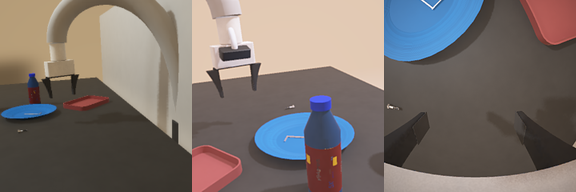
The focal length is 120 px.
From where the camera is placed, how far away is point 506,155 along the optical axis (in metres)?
0.259

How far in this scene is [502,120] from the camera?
22.9 cm

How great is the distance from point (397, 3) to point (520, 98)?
294 millimetres

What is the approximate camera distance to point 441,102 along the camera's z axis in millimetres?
215

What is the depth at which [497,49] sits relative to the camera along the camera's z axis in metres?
0.188

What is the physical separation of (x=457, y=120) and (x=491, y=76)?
3.96 inches

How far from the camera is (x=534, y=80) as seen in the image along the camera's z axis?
0.205 m

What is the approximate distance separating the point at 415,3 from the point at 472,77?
0.171 meters

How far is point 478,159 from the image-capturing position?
10.31 inches

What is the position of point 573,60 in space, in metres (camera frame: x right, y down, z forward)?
(0.188, -0.069, 0.192)

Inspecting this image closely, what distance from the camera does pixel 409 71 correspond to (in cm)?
19.6

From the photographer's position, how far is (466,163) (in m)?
0.266

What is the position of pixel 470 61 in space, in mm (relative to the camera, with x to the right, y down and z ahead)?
(-16, -55, 194)

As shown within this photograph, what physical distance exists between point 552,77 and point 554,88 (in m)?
0.021

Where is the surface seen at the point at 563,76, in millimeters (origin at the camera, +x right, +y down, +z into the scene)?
(164, -36, 203)

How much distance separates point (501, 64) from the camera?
0.196m
